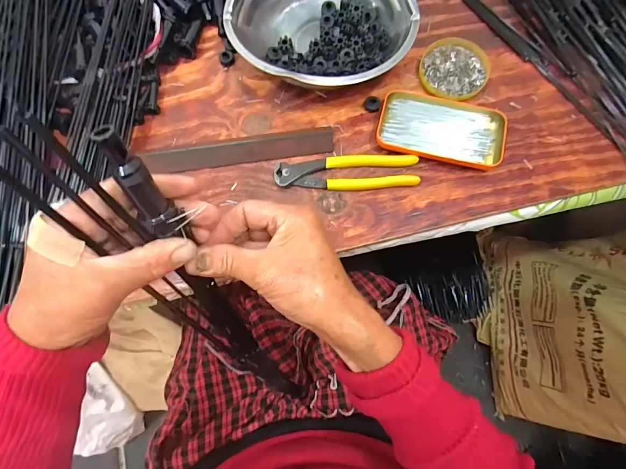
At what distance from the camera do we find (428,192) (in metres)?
0.428

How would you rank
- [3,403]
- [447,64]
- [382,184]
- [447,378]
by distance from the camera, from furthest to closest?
[447,378] → [447,64] → [382,184] → [3,403]

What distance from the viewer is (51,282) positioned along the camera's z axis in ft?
0.688

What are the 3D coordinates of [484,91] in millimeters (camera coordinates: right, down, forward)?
(217, -180, 459)

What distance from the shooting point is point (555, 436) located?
40.72 inches

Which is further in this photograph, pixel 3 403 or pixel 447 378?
pixel 447 378

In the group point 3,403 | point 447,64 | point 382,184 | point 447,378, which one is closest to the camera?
point 3,403

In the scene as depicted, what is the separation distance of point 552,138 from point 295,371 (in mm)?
463

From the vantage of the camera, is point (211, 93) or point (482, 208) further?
point (211, 93)

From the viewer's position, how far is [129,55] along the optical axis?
1.478ft

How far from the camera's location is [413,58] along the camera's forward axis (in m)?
0.467

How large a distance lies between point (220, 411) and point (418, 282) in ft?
2.247

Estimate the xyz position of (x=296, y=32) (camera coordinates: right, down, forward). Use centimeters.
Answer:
(-2.2, -26.7, 48.2)

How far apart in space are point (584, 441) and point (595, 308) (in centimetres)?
49.3

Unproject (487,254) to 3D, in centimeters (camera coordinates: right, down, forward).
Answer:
(53.8, 6.1, 112.2)

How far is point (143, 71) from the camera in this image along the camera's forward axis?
1.488ft

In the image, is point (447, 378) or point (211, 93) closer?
point (211, 93)

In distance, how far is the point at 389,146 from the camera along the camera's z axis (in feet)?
1.412

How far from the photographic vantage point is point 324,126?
449 mm

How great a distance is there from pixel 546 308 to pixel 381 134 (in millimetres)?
718

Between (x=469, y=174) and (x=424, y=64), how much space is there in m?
0.155

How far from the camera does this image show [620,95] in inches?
17.80

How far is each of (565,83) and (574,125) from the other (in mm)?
59
